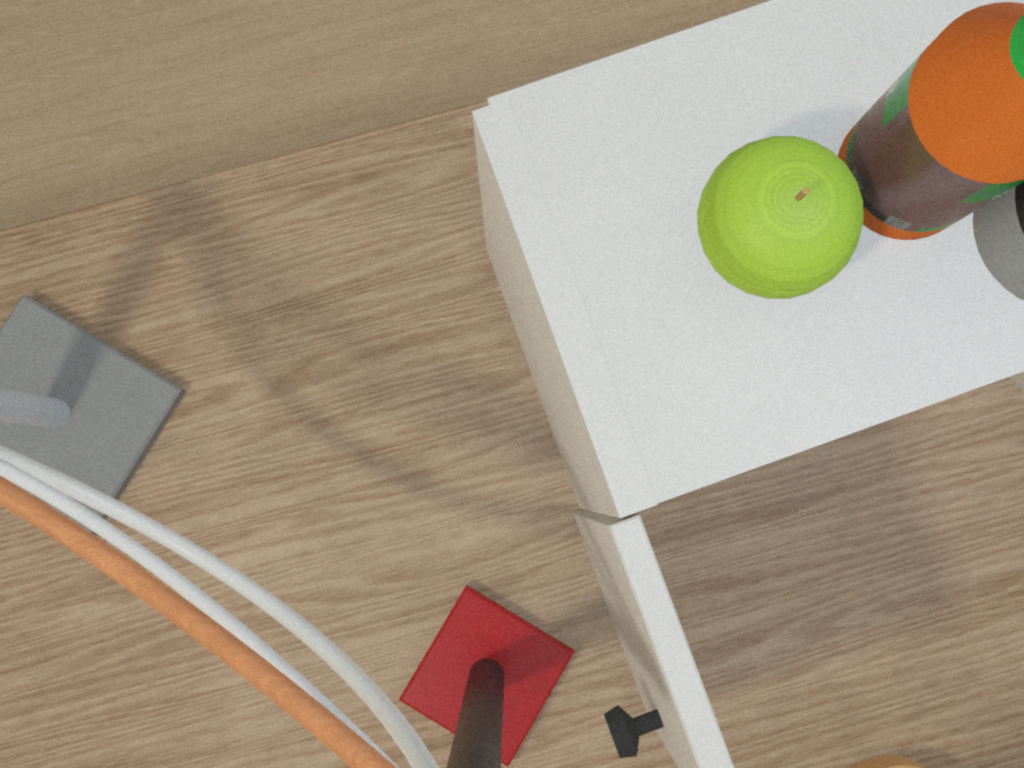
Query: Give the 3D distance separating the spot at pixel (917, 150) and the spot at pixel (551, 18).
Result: Approximately 1.106 m.
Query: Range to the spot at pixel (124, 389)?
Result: Approximately 0.722 m.
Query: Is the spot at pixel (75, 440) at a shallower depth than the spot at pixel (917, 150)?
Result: Nope.
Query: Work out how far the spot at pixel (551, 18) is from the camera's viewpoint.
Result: Approximately 1.419 m.
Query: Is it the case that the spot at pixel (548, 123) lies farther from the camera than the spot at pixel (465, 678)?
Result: Nope.
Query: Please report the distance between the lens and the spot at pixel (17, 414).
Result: Approximately 0.648 m.
